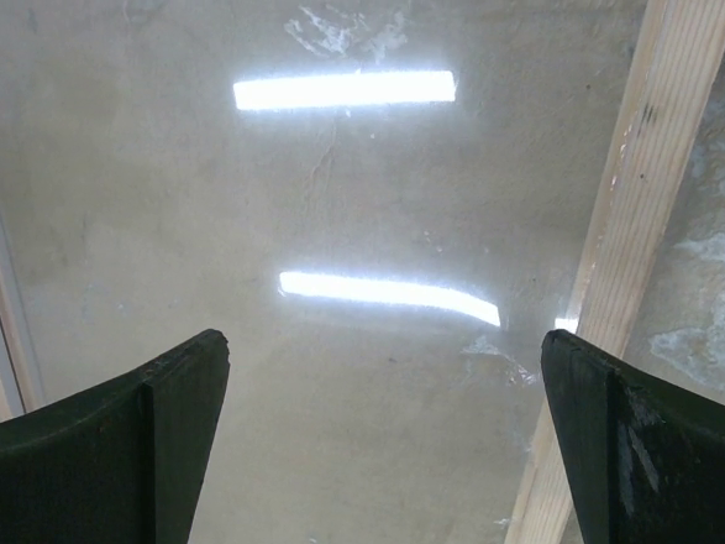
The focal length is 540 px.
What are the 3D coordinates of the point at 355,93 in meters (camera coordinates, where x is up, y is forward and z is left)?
(0.064, 0.194, 0.002)

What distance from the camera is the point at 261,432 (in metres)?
0.28

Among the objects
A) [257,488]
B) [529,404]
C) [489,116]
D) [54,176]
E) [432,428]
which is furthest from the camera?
[257,488]

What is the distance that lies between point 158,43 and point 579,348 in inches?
7.75

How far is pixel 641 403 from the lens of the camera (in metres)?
0.09

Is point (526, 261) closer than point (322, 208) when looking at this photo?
Yes

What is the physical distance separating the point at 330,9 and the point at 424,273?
3.95 inches

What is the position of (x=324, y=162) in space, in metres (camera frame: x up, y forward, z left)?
(0.042, 0.210, 0.015)

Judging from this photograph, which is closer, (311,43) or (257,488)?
(311,43)

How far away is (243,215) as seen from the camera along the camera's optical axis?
23.5cm

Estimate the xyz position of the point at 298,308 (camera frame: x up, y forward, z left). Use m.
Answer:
(-0.016, 0.242, 0.028)

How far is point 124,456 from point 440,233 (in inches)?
5.40

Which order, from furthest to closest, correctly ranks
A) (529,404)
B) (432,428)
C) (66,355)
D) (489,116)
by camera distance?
(66,355), (432,428), (529,404), (489,116)

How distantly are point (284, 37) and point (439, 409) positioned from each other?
0.16m

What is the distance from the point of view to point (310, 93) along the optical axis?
0.20 m

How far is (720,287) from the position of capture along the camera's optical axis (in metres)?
0.17

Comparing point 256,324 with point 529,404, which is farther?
point 256,324

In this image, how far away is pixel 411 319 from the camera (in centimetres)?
22.0

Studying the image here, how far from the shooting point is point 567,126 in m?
0.17

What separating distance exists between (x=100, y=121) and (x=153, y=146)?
1.17 inches

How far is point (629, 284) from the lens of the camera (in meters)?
0.16

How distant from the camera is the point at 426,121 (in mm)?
188

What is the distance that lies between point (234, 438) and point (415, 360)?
0.414 feet
